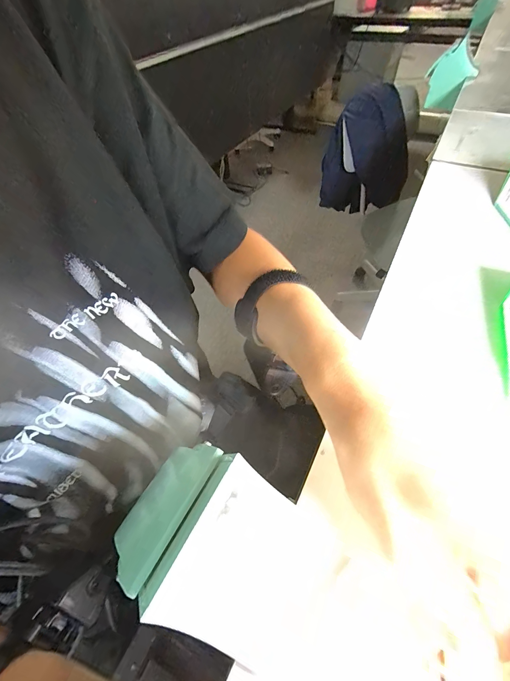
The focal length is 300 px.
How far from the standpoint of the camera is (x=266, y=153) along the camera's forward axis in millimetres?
2386

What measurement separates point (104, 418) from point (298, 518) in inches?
7.56

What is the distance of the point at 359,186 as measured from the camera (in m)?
1.081

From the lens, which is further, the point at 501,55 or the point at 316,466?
the point at 501,55

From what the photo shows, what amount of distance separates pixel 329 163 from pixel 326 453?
3.869 ft

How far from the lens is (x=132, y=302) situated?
22.6 centimetres

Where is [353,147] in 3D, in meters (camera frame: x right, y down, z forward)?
(0.329, -0.645, 0.989)

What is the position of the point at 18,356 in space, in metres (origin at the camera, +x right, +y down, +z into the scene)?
(-0.163, 0.011, 0.204)

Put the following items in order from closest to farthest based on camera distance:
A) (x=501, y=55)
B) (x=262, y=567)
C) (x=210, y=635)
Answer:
(x=210, y=635) → (x=262, y=567) → (x=501, y=55)

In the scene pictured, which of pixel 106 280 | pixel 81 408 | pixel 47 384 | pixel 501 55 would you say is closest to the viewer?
pixel 106 280

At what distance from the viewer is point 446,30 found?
174.9cm

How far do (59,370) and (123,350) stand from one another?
49 millimetres

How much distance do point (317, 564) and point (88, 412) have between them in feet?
0.705

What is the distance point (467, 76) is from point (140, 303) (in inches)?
38.28

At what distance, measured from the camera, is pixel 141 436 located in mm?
297

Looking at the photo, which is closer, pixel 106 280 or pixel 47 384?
pixel 106 280

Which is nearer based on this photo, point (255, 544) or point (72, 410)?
point (255, 544)

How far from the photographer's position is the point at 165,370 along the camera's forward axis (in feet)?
0.894

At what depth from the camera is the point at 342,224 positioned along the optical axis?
1.845 m

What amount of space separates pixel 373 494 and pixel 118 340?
20.4cm

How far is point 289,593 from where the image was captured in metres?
0.172

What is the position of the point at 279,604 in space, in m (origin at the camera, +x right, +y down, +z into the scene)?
(0.014, 0.150, 0.168)

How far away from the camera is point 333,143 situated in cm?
102.2
